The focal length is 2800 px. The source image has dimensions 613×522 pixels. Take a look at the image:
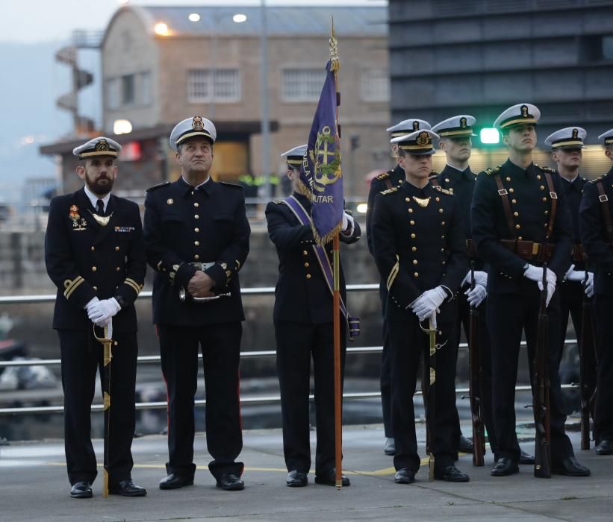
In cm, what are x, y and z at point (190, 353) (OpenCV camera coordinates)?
(-66, 53, 1600)

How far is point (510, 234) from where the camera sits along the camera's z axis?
1620 cm

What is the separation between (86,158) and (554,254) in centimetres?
278

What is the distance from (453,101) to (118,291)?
191ft

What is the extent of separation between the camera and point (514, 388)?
16605mm

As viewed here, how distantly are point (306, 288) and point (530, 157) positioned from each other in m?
1.63

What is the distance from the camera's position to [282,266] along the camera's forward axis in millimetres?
16249

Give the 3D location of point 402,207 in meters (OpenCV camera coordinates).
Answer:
(0.54, -0.30, 15.86)

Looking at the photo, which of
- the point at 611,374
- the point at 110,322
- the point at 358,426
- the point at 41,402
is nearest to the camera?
the point at 110,322

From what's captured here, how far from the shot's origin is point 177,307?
620 inches

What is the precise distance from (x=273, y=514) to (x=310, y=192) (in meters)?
2.64

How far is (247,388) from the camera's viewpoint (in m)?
63.5

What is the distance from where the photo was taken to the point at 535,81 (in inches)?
2823

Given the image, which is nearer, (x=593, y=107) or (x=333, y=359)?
(x=333, y=359)

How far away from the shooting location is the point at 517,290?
1614cm

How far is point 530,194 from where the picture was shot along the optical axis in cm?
1622

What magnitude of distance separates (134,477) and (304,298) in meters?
1.76

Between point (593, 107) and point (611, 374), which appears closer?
point (611, 374)

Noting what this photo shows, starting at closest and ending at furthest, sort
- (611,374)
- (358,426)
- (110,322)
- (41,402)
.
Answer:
1. (110,322)
2. (611,374)
3. (358,426)
4. (41,402)

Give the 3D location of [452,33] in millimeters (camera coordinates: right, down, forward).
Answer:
(3801, -5925, 72685)

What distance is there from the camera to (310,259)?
52.6 feet

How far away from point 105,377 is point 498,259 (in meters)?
2.41

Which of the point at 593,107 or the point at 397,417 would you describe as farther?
the point at 593,107
